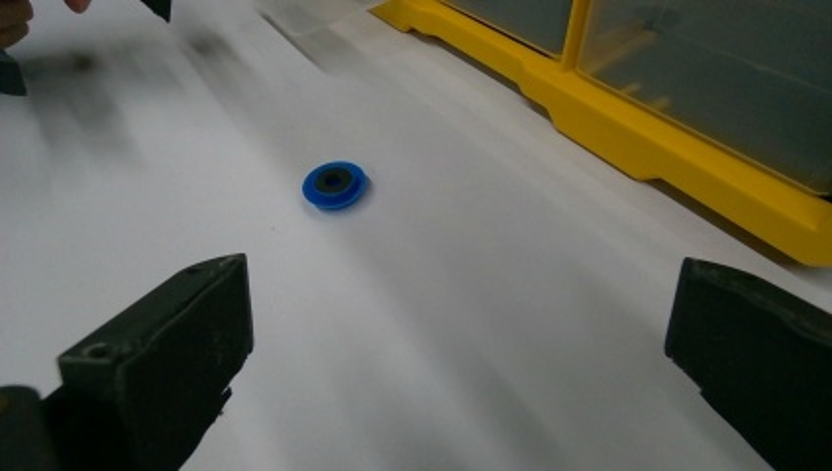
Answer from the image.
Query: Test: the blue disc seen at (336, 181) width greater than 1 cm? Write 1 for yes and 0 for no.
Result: 1
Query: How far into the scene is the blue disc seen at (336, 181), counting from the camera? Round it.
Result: Looks like 20 cm.
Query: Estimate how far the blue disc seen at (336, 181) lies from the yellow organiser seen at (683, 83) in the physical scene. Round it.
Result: The distance is about 15 cm.
